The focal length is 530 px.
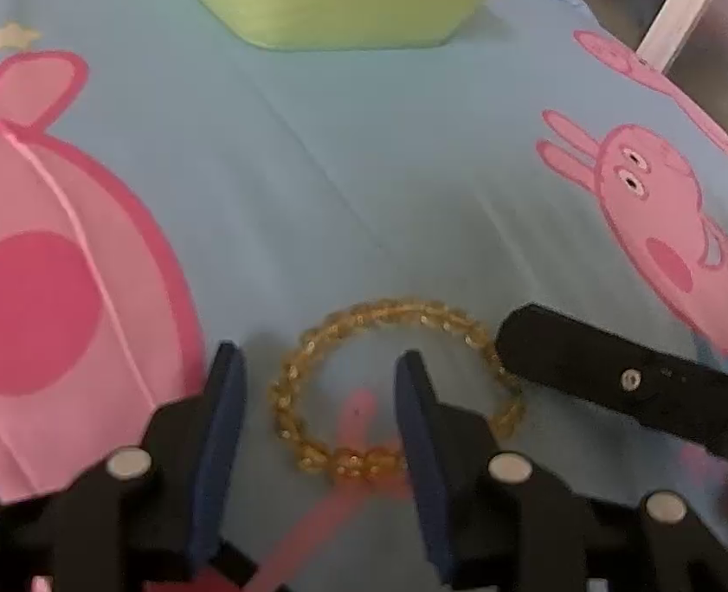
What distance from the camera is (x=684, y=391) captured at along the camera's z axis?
103 millimetres

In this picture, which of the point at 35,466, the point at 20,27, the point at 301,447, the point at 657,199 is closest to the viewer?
the point at 35,466

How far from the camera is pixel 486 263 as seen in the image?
0.182 meters

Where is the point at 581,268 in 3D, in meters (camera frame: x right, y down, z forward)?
(0.087, -0.009, 0.200)

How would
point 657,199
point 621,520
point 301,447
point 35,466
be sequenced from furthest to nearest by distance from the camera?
1. point 657,199
2. point 301,447
3. point 35,466
4. point 621,520

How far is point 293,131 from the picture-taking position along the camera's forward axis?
18.9cm

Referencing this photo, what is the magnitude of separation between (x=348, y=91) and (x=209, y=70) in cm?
6.1

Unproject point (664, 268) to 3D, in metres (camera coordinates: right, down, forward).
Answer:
(0.143, -0.010, 0.226)

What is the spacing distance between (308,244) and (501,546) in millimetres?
110

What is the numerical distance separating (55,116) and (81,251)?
6.2 centimetres

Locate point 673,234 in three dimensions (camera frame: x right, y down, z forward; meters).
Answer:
(0.166, -0.029, 0.249)

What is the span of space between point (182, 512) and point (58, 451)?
0.049m

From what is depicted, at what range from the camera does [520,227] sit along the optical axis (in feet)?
0.662

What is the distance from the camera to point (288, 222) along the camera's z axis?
6.35 inches

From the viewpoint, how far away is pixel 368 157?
0.194 meters

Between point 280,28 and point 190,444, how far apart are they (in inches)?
7.51

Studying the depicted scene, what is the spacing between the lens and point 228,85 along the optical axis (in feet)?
0.635

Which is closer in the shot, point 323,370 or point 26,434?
point 26,434

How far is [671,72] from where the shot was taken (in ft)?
1.712

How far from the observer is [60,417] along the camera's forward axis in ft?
0.339

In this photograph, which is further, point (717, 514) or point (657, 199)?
point (657, 199)

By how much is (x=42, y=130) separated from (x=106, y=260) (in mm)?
62

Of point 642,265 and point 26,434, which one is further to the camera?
point 642,265
